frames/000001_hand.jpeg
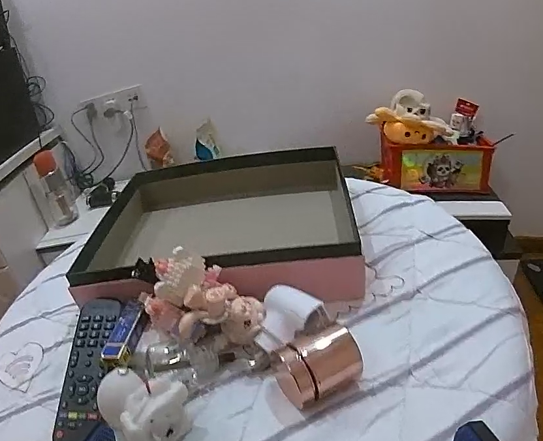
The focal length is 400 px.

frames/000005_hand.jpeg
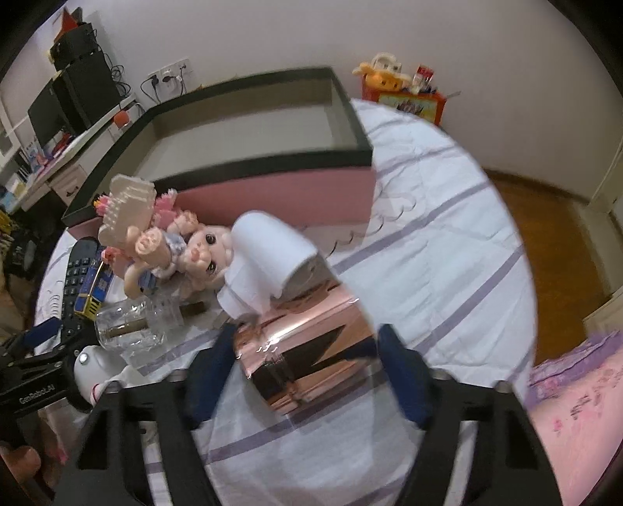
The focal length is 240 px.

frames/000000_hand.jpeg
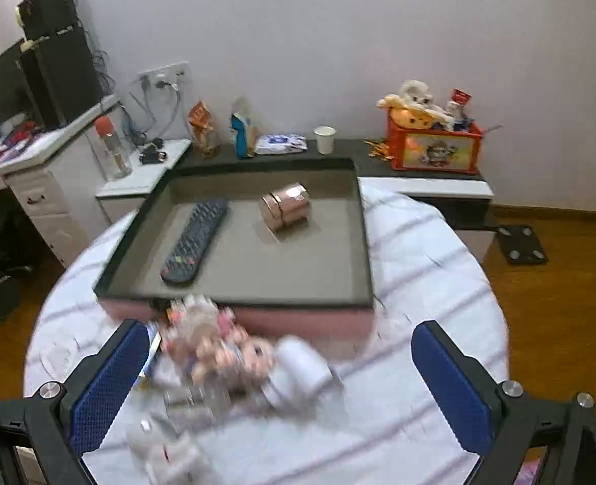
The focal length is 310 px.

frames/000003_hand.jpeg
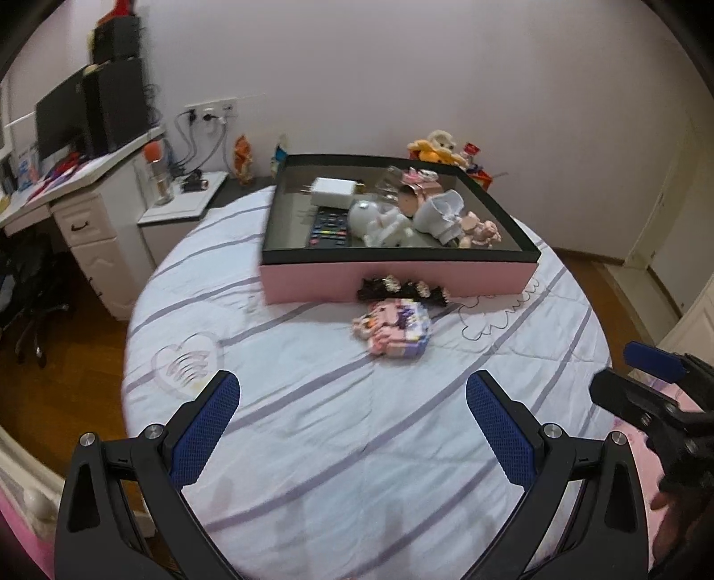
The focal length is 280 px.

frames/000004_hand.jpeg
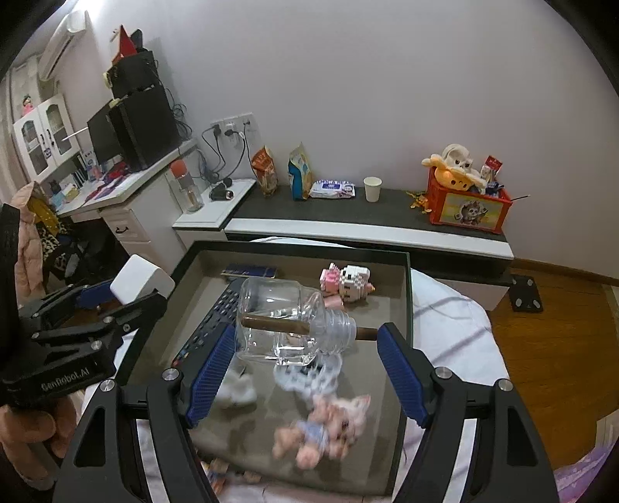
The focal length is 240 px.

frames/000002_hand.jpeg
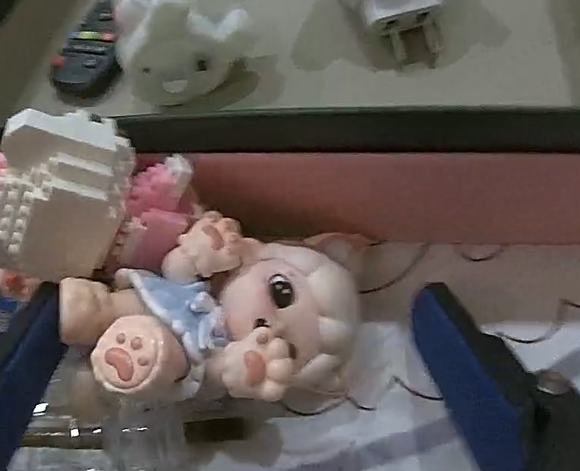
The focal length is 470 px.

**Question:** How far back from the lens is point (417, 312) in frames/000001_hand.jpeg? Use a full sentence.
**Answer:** The depth of point (417, 312) in frames/000001_hand.jpeg is 32 cm.

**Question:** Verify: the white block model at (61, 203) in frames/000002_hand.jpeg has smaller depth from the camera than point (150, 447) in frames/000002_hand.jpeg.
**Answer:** Yes.

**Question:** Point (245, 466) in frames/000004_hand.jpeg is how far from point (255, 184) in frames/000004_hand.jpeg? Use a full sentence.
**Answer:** The vector from point (255, 184) in frames/000004_hand.jpeg to point (245, 466) in frames/000004_hand.jpeg has a length of 119 cm.

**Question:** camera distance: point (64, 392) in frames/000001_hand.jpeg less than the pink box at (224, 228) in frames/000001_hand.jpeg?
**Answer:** Yes.

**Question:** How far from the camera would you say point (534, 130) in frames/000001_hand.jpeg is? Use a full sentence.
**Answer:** Point (534, 130) in frames/000001_hand.jpeg lies at roughly 124 cm from the camera.

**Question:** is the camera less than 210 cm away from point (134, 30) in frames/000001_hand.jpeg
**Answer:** Yes.

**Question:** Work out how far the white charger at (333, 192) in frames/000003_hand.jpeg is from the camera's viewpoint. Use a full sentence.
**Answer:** Looking through the camera, the white charger at (333, 192) in frames/000003_hand.jpeg is about 31 cm away.

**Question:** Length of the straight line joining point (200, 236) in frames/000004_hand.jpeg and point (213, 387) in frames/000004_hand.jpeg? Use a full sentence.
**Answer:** Going straight from point (200, 236) in frames/000004_hand.jpeg to point (213, 387) in frames/000004_hand.jpeg covers 104 cm.

